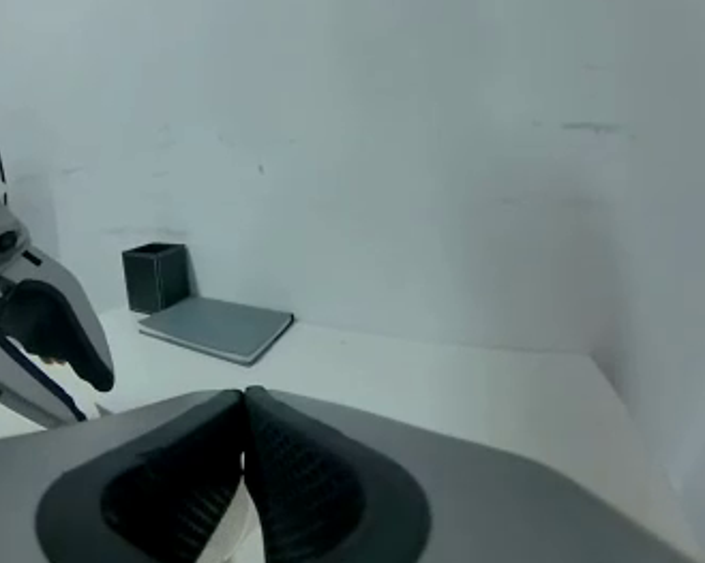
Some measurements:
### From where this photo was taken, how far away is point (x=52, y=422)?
138 mm

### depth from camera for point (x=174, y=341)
460 mm

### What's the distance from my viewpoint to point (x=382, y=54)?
422 mm

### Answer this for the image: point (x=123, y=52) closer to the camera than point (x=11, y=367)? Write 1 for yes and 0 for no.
0

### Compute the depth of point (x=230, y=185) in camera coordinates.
530 mm

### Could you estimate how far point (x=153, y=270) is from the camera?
515 mm

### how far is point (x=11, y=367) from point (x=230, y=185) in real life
474 mm

